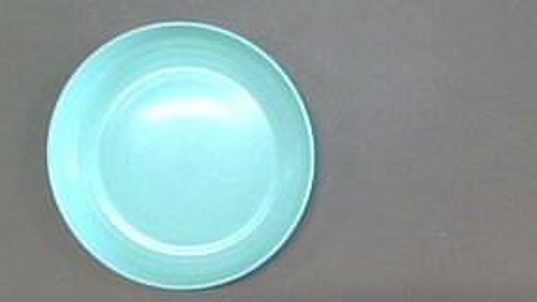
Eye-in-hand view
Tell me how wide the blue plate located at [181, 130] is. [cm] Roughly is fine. 20 cm
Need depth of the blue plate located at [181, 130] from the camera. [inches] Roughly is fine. 22 in
